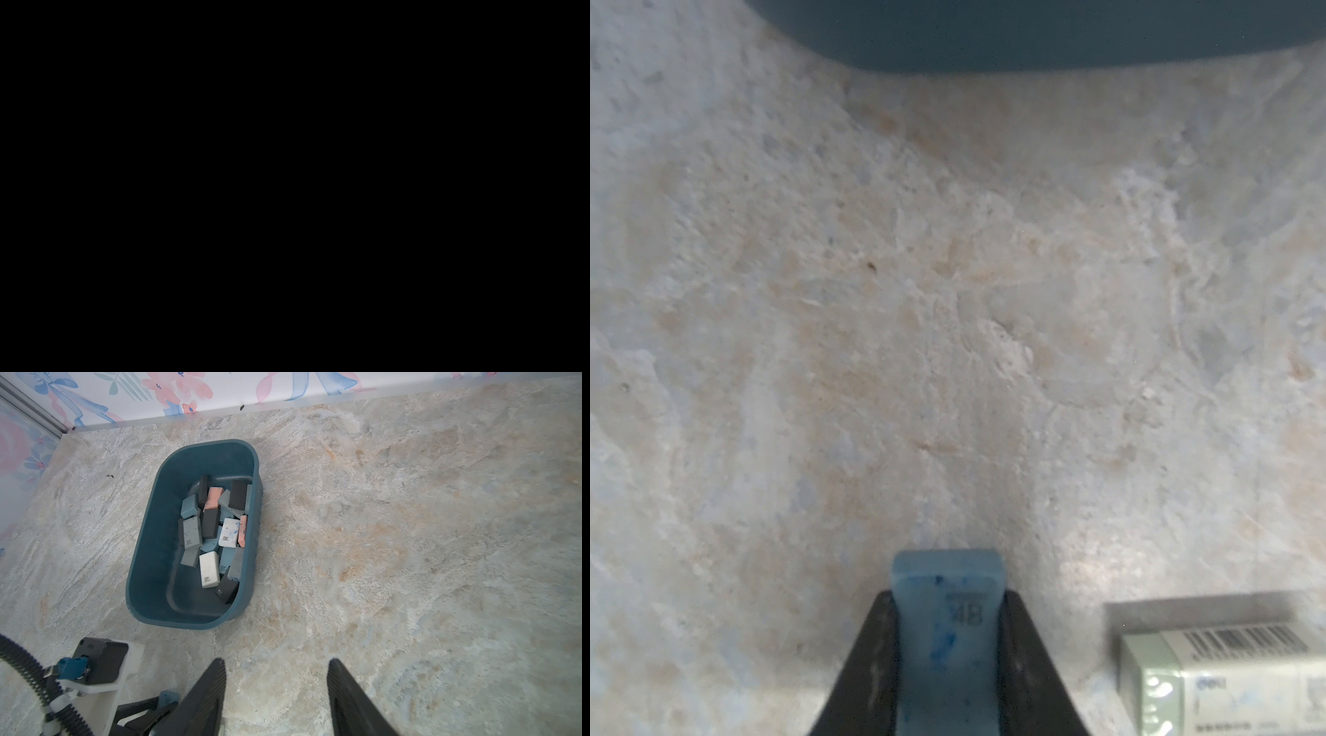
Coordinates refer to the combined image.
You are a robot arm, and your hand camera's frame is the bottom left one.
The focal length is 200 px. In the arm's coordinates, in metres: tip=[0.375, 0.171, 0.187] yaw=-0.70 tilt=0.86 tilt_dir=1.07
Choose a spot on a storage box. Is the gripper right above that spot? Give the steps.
Storage box: at (147, 548)
Where the gripper would land: (310, 651)
Offset right in the picture ≈ -0.217 m
Offset up in the picture ≈ 0.123 m
Picture right, in the arm's axes = (cos(yaw), sin(yaw)) = (cos(-0.70), sin(-0.70)) = (0.765, -0.644)
Picture up, in the arm's axes = (-sin(yaw), cos(yaw)) = (0.644, 0.765)
Move = offset right · picture right + offset up · picture up = -0.217 · (0.765, -0.644) + 0.123 · (0.644, 0.765) = (-0.087, 0.234) m
Goal = tip + move = (0.375, 0.171) + (-0.087, 0.234) = (0.288, 0.405) m
Distance to move = √((-0.087)² + 0.234²) = 0.250 m
Lined up (within 0.02 m)? 0.250 ≥ 0.02, so no
